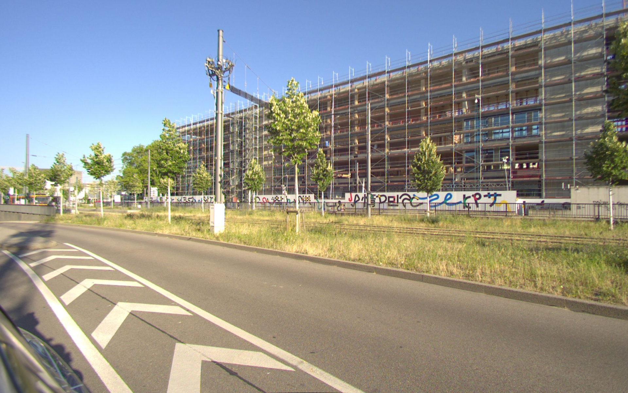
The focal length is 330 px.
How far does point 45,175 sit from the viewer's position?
3806cm

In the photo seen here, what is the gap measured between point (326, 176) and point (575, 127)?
91.3 feet

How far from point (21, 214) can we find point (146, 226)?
1197 inches

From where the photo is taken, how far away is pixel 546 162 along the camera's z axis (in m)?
36.5

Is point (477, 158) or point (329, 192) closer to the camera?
point (477, 158)

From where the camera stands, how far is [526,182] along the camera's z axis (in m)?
37.3

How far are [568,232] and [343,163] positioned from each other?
40955mm

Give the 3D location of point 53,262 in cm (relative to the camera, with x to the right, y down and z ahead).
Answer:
(-634, 162, 809)

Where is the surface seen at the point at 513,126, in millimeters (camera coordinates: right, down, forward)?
(23225, -7634, 37095)

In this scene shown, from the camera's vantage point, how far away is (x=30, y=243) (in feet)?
37.2

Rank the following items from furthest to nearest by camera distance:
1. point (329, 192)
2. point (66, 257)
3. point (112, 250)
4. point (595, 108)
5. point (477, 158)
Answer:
1. point (329, 192)
2. point (477, 158)
3. point (595, 108)
4. point (112, 250)
5. point (66, 257)

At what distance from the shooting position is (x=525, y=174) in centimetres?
3630

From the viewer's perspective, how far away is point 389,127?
153 ft

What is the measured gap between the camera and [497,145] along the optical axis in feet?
125

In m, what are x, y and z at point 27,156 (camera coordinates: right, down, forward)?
(-35.46, -4.80, 41.05)

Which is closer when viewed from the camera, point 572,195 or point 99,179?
point 99,179

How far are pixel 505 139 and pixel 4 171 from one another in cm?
7200

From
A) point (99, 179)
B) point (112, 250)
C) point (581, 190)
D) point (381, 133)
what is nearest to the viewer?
point (112, 250)

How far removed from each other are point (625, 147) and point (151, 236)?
24.4 metres

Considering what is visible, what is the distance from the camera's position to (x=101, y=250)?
394 inches

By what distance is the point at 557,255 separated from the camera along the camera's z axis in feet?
26.8

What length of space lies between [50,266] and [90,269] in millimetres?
1355

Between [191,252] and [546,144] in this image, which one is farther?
[546,144]
